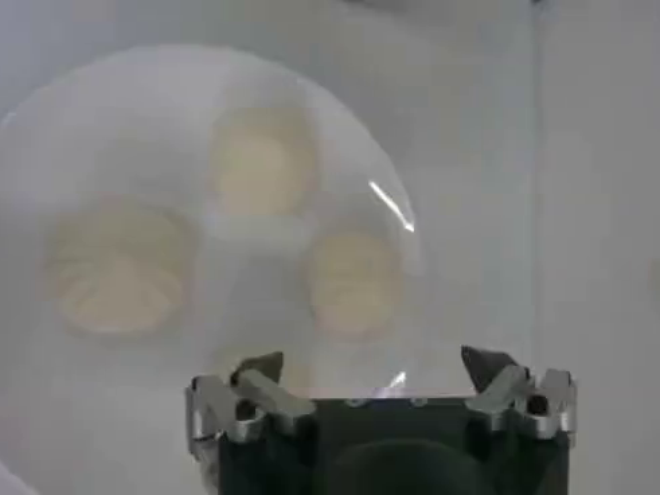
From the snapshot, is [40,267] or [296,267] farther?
[296,267]

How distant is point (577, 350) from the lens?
42.0cm

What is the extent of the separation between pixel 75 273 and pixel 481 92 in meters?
0.409

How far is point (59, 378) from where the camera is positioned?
0.841 feet

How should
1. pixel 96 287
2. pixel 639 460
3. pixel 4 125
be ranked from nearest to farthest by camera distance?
pixel 4 125 < pixel 96 287 < pixel 639 460

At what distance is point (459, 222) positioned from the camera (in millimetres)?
424

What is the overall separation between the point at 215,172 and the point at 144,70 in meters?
0.076

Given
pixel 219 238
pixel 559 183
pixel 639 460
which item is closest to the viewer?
pixel 219 238

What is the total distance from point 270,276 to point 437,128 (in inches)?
8.86

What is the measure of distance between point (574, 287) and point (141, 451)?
1.336 ft

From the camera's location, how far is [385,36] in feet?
1.336

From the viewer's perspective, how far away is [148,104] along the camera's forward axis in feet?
0.946

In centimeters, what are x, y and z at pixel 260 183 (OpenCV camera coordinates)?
(-5.1, -4.7, 32.8)

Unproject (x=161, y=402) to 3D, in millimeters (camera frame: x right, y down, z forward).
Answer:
(-106, 98, 280)

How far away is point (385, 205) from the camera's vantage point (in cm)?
35.7

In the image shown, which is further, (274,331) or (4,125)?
(274,331)

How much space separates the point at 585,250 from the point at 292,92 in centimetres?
32.4

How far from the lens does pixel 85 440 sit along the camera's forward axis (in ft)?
0.849

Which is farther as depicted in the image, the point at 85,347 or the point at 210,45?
the point at 210,45

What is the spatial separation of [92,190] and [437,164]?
0.954 ft

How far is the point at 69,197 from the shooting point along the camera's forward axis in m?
0.267

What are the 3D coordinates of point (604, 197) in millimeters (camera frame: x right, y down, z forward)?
(270, -50, 414)

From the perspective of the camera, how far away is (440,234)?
41.1 cm
